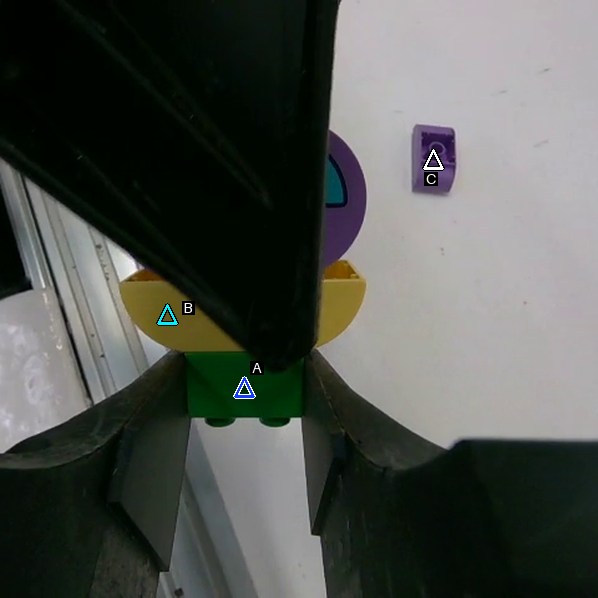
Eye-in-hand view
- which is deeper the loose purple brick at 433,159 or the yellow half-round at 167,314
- The loose purple brick.
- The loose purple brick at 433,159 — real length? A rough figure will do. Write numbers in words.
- Six centimetres.
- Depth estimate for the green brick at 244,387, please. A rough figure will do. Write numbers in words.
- Thirteen centimetres.
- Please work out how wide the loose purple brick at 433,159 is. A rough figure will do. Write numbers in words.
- Four centimetres.
